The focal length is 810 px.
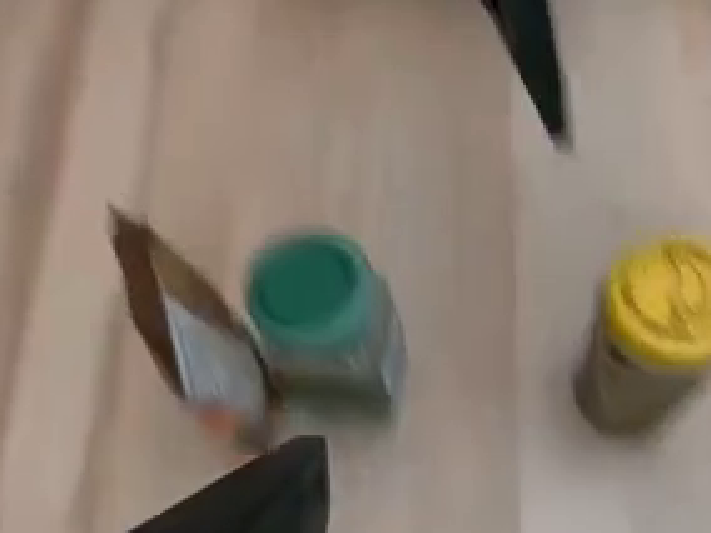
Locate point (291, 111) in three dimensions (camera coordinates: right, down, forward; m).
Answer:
(-0.031, -0.081, 0.446)

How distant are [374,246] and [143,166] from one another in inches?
5.10

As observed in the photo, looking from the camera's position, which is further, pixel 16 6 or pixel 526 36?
pixel 16 6

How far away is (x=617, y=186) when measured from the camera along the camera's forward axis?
399 mm

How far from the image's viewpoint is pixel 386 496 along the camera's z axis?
1.155 ft

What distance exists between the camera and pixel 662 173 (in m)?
0.398

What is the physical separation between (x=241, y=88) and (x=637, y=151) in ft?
0.694

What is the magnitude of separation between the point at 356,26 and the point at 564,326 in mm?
208

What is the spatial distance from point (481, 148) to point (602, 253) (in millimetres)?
84

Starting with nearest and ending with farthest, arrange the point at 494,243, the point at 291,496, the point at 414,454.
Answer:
the point at 291,496 → the point at 414,454 → the point at 494,243

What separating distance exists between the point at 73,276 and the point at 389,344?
0.184 meters

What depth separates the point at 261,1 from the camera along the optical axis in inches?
18.97

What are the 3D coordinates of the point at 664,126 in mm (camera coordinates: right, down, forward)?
(160, -73, 409)

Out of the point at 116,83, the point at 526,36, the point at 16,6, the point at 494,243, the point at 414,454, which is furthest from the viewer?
the point at 16,6

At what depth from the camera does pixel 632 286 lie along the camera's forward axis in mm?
263

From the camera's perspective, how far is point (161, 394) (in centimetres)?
38.9

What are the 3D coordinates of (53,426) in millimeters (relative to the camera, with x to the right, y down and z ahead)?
(-135, 74, 390)

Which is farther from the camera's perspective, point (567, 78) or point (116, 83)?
point (116, 83)

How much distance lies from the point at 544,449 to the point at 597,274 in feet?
0.294

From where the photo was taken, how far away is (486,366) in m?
0.370

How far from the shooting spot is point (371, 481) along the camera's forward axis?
0.356 meters

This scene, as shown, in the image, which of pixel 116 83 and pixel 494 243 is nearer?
pixel 494 243

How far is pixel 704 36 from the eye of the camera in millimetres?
430
